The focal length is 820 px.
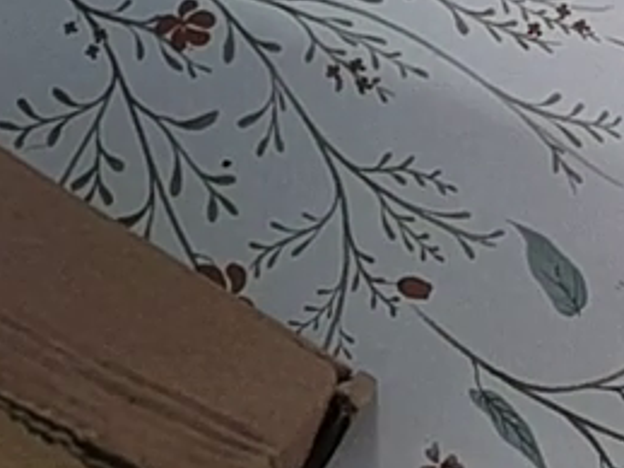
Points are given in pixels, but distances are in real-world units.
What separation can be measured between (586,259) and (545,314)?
0.017m

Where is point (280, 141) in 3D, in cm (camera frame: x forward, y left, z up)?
(21.0, 0.8, 2.4)

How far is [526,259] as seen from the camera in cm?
20.1

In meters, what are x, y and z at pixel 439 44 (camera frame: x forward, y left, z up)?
(0.210, -0.034, 0.049)

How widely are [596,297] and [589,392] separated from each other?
0.076 ft

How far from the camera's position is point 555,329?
7.79 inches

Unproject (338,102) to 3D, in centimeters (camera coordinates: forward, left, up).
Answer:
(21.0, -0.7, 3.4)

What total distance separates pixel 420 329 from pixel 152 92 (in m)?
0.093

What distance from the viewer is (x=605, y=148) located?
203 mm

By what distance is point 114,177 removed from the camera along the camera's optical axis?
213 millimetres

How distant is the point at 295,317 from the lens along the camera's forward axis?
7.99 inches

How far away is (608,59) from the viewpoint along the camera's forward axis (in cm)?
20.6

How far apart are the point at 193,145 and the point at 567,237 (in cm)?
9.9

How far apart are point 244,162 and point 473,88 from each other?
2.45 inches

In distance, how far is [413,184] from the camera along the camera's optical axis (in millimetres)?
206

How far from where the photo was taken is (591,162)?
0.202 metres

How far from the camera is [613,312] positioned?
197mm

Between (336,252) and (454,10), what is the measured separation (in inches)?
2.80
